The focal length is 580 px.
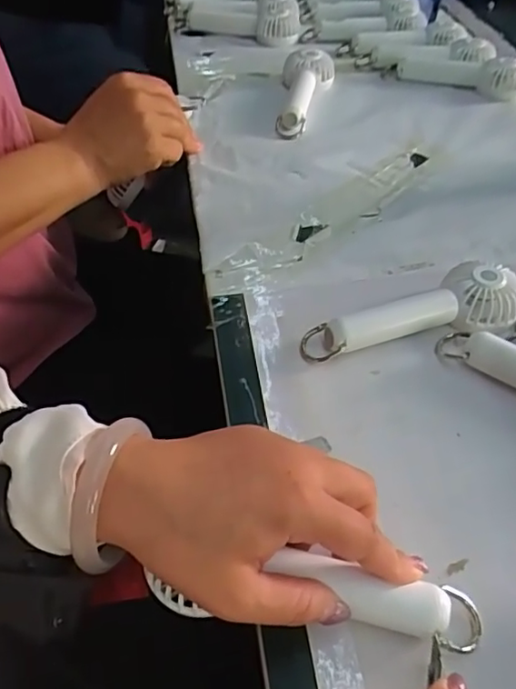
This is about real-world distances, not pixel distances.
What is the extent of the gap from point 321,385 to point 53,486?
0.190 m

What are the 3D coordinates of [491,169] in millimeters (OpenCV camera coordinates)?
(227, -169, 570)

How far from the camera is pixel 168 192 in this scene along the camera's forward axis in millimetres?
1509

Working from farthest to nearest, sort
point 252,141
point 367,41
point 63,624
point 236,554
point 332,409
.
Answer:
point 367,41
point 252,141
point 332,409
point 63,624
point 236,554

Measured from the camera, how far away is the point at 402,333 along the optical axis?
0.405 m

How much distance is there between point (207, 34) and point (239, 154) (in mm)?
310

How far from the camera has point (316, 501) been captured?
245 millimetres

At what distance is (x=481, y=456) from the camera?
34.6 centimetres

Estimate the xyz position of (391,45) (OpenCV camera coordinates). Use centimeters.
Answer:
(16.5, -36.8, 73.8)

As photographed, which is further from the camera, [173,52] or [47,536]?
[173,52]

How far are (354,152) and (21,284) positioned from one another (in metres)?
0.341

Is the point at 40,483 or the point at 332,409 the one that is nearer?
the point at 40,483

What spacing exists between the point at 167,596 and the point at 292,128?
488 millimetres

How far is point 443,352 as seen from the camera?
0.401 metres

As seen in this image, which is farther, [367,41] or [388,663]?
[367,41]

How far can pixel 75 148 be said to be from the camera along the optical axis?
0.506 m

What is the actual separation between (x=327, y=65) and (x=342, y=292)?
0.365 meters

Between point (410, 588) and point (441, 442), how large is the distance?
11.2cm

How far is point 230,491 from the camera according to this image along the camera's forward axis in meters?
0.237

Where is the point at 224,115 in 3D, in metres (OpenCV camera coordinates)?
(-0.035, -0.245, 0.644)

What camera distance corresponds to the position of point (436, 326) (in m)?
0.412

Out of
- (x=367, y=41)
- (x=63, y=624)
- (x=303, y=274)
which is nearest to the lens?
(x=63, y=624)

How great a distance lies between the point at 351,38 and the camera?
2.551 ft
